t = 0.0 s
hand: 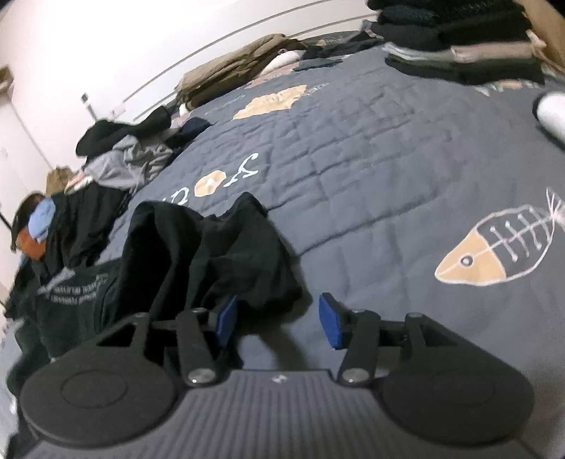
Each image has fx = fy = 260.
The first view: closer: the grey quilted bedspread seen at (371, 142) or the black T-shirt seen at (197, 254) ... the black T-shirt
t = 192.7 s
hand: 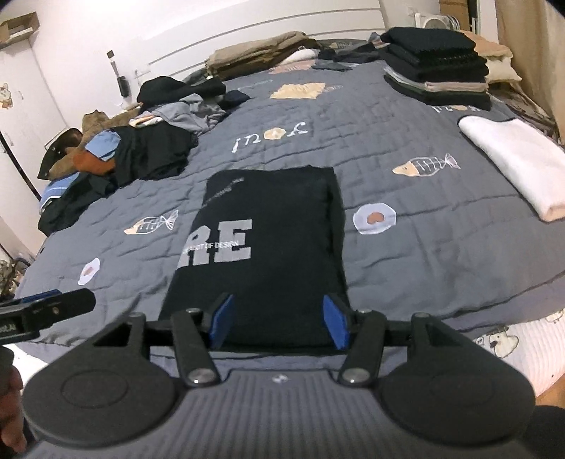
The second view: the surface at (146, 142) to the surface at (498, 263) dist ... 91.7 centimeters
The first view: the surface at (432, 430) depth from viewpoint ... 3.4 centimeters
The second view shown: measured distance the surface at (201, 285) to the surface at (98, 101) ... 241.6 centimeters
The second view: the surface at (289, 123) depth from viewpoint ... 67.9 centimeters
